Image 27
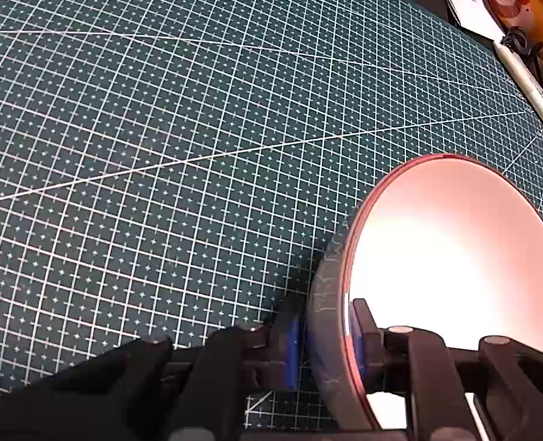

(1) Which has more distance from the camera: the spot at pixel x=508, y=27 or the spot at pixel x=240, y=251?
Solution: spot at pixel x=508, y=27
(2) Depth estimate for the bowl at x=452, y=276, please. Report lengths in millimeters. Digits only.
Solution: 166
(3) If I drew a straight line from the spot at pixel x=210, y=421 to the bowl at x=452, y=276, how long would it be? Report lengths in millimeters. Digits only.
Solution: 130
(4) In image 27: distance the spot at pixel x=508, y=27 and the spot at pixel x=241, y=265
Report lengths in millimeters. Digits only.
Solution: 325
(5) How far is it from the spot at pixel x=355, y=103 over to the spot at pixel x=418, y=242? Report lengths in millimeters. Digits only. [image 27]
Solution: 87
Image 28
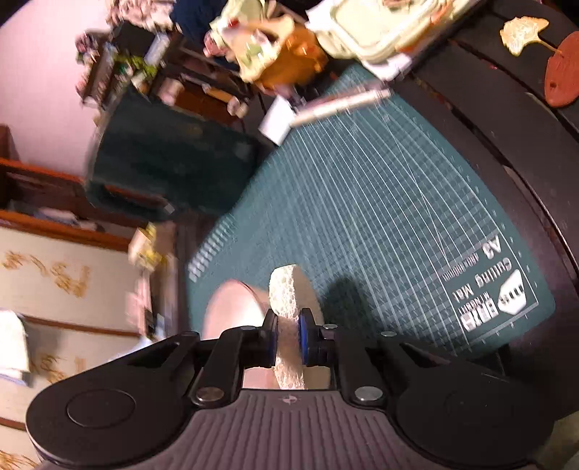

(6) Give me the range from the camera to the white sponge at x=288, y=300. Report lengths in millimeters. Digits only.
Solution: 127
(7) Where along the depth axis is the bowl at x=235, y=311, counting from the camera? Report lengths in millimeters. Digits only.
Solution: 211
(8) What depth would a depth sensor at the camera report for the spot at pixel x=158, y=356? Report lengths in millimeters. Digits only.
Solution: 71
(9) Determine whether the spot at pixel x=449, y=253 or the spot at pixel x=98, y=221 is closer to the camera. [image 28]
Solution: spot at pixel x=449, y=253
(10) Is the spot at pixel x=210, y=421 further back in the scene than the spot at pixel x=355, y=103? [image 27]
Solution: No
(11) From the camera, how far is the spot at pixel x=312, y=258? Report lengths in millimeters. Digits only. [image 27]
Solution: 178
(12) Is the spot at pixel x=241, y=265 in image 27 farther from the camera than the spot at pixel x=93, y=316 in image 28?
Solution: No
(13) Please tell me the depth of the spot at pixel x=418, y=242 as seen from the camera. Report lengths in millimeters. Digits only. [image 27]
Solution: 166
